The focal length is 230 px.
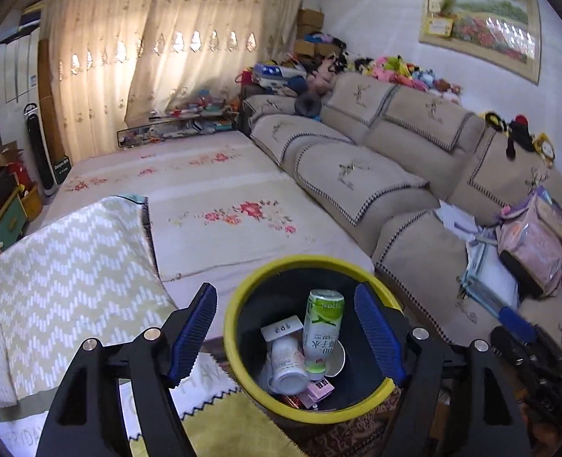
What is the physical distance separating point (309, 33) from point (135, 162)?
2293 mm

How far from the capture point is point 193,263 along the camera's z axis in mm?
909

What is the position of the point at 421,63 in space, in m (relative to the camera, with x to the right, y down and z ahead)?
(1.077, -1.268, 1.207)

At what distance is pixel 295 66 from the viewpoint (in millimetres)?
2119

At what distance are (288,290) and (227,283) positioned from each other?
0.562 m

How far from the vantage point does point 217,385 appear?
159 millimetres

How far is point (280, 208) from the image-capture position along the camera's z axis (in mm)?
1264

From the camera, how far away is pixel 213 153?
1765 mm

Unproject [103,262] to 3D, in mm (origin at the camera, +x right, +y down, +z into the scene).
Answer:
(-216, 40, 220)

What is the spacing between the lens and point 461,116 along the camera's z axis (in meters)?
0.949

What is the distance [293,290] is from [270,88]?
2.078 metres

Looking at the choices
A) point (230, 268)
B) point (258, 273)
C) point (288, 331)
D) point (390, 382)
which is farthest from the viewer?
point (230, 268)

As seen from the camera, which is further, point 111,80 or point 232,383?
point 111,80

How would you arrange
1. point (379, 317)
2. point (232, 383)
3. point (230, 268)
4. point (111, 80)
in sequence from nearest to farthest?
1. point (379, 317)
2. point (232, 383)
3. point (230, 268)
4. point (111, 80)

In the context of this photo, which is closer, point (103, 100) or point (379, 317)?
point (379, 317)

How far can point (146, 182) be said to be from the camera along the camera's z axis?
1360 mm

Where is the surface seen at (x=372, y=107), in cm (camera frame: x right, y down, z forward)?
(68.7, -91.3, 148.5)

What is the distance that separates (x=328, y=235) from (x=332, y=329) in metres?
0.828

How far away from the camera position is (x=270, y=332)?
0.374 meters

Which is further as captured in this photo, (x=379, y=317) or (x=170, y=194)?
(x=170, y=194)

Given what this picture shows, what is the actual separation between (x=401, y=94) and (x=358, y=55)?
2.547ft

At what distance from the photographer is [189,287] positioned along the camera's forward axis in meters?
0.816

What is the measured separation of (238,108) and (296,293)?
8.037ft
